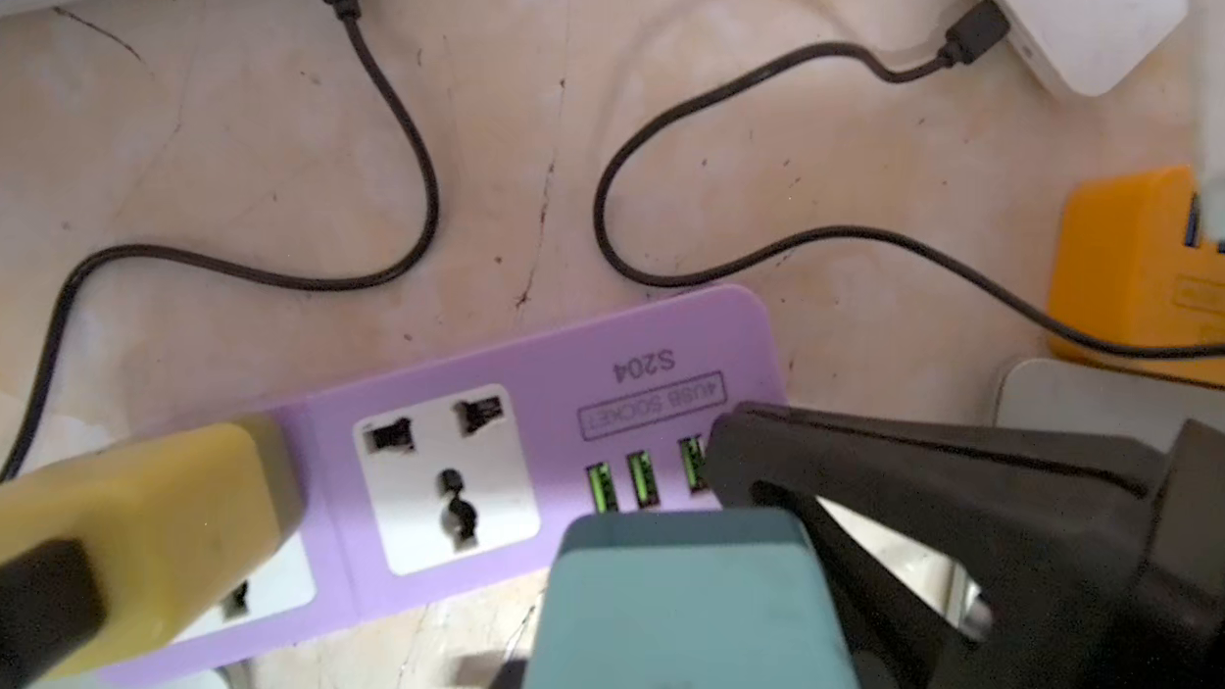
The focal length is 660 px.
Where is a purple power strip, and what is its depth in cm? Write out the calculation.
Pixel: (627, 383)
Edges: (397, 372), (464, 591)
Size in the image = √((464 − 397)² + (591 − 372)²) = 229 px
Physical size ≈ 4.8 cm
Depth = focal length × physical size ÷ size in the image = 660 × 4.8 ÷ 229 = 13.8 cm
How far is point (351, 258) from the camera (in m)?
0.17
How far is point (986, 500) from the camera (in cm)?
10.0
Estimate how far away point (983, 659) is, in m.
0.10
